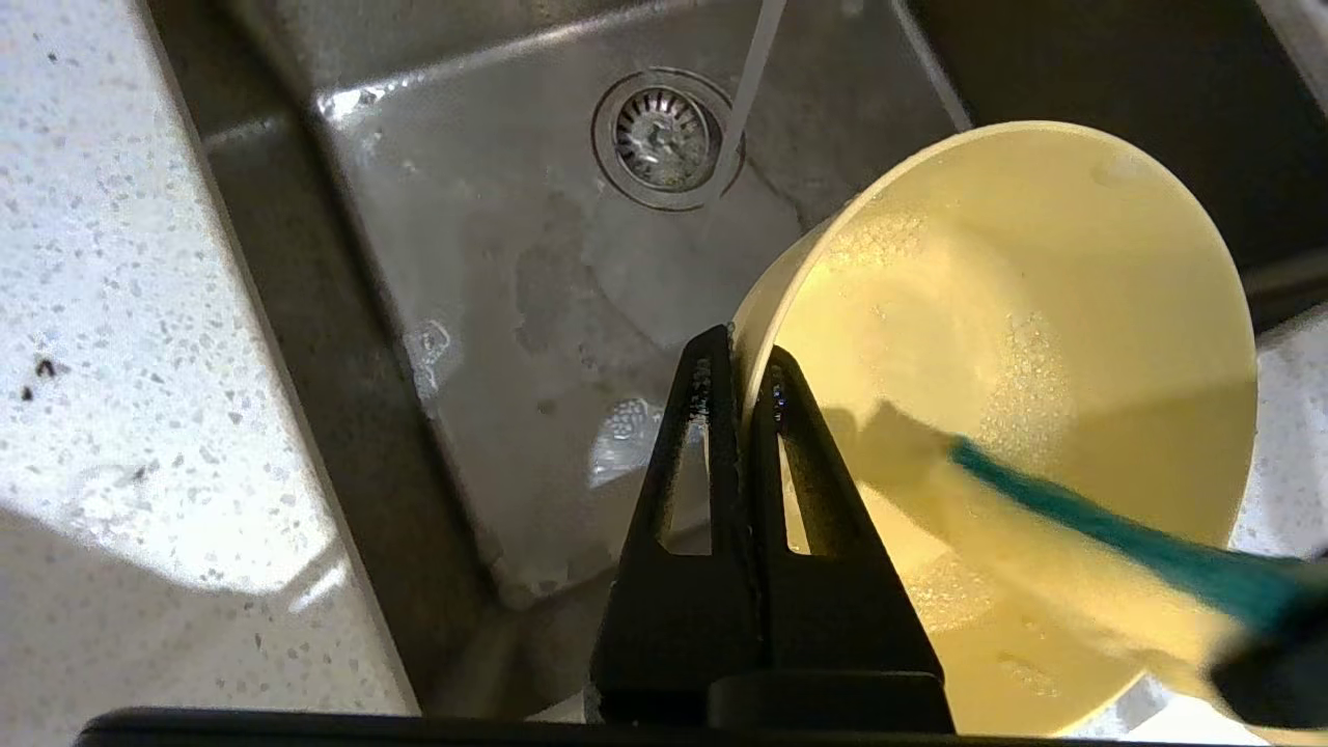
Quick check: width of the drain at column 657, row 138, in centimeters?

That'd be about 10.4 cm.

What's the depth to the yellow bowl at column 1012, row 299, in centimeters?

About 17.7 cm from the camera.

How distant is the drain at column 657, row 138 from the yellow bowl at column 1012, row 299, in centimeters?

About 38.7 cm.

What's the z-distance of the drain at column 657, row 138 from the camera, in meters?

0.512 m, roughly.

